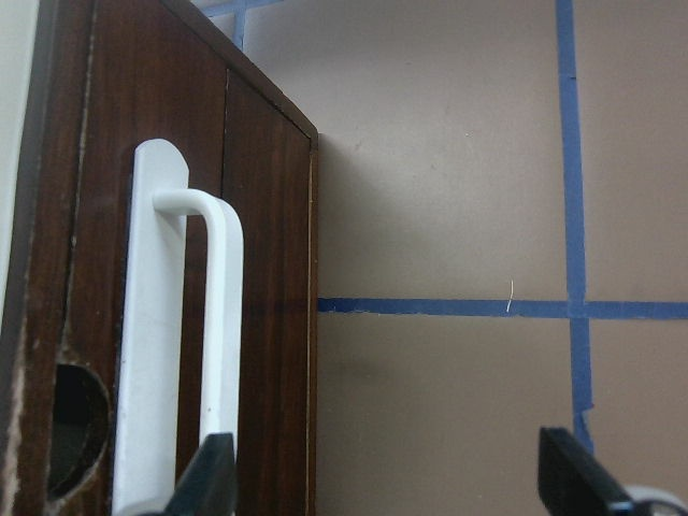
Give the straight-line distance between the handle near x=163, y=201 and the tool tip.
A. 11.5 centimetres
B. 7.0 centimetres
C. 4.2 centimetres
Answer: A. 11.5 centimetres
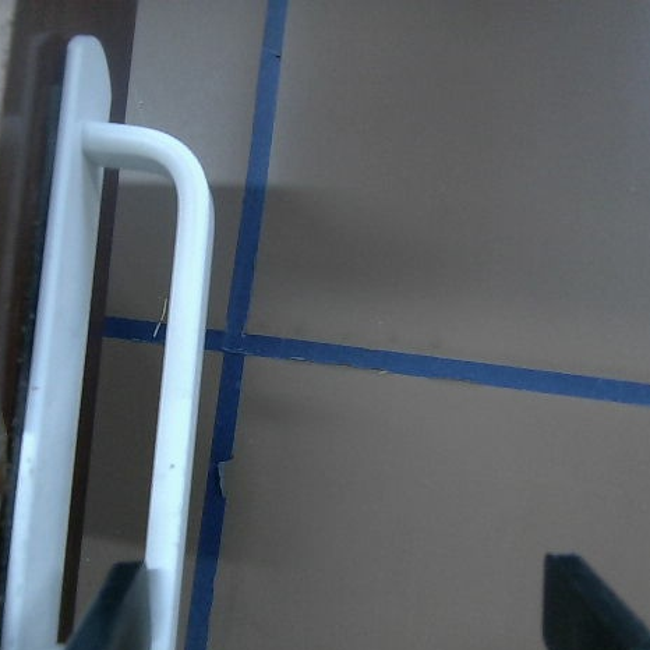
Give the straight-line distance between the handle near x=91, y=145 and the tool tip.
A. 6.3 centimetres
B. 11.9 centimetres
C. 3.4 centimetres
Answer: B. 11.9 centimetres
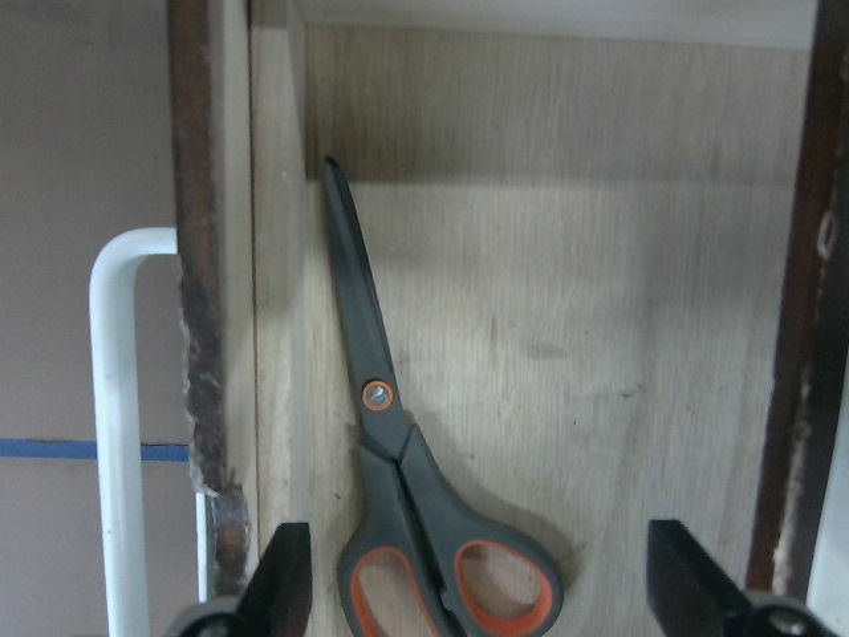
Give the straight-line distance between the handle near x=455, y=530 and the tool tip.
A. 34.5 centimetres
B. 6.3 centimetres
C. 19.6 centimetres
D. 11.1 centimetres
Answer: B. 6.3 centimetres
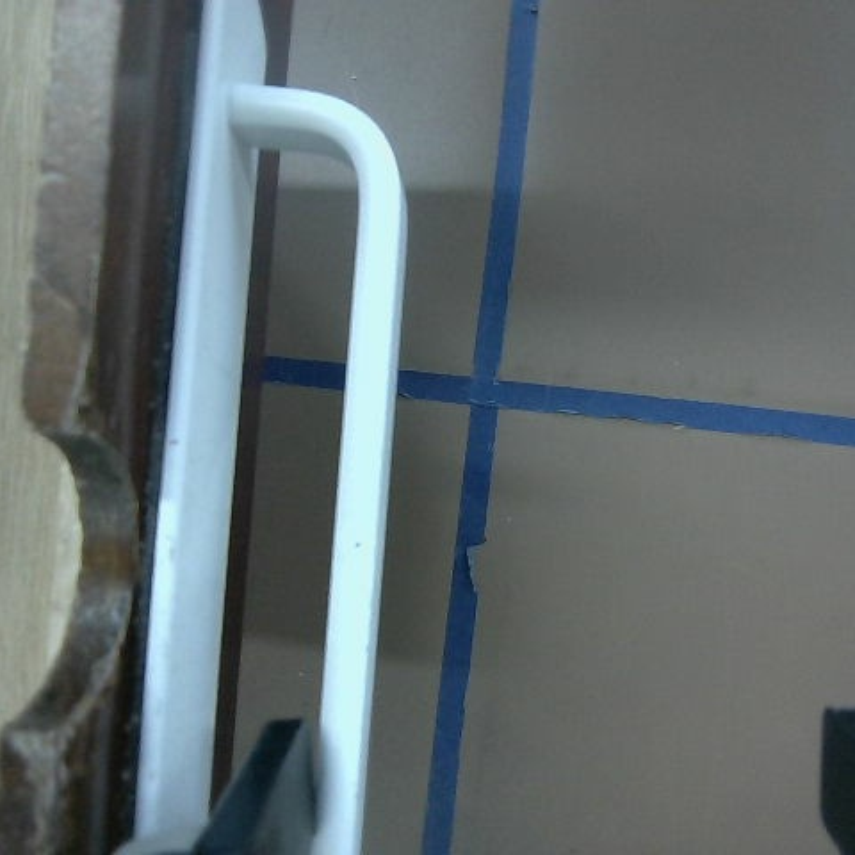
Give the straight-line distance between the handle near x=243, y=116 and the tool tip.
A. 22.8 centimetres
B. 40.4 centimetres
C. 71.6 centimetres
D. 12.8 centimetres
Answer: D. 12.8 centimetres
